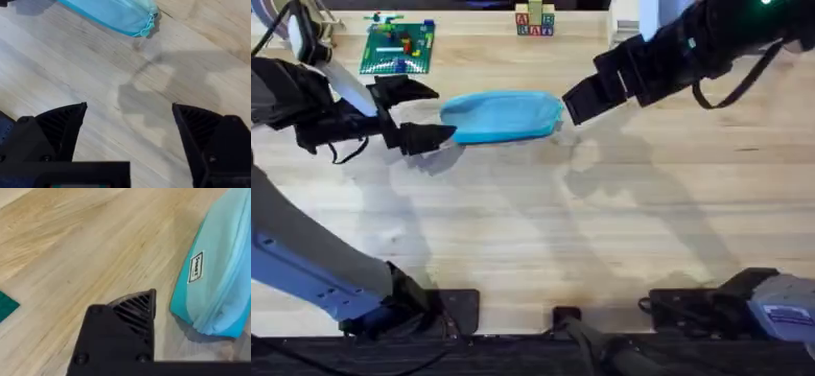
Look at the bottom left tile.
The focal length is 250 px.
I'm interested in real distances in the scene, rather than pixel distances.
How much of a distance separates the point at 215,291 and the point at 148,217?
180 mm

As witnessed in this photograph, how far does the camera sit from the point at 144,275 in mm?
282

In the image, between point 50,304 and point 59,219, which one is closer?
point 50,304

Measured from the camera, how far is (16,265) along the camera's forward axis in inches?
11.09

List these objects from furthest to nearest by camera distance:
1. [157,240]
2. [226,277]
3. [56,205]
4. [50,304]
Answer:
[56,205], [157,240], [50,304], [226,277]

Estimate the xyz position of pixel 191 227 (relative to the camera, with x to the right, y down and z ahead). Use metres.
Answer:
(0.091, -0.075, 0.332)

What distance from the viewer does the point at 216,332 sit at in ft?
0.685

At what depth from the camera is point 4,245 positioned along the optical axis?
0.297 m

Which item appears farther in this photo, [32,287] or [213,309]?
[32,287]

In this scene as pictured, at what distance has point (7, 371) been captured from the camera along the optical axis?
0.221 metres

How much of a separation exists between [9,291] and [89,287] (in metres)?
0.076

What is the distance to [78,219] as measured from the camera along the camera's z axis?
1.075ft

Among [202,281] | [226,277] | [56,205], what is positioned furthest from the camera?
[56,205]

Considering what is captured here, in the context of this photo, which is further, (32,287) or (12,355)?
(32,287)

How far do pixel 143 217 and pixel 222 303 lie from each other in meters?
0.188

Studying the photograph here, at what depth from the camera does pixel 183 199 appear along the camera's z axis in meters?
0.367

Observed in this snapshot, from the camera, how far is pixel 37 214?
1.079 feet

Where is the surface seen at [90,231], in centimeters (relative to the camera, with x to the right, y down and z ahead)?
(-4.3, -6.3, 31.7)

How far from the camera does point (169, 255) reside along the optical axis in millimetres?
301

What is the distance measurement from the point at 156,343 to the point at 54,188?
0.259m

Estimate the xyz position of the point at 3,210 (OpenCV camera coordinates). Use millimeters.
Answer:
(-150, -89, 329)

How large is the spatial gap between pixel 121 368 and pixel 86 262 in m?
0.200

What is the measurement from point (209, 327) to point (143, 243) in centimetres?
14.7
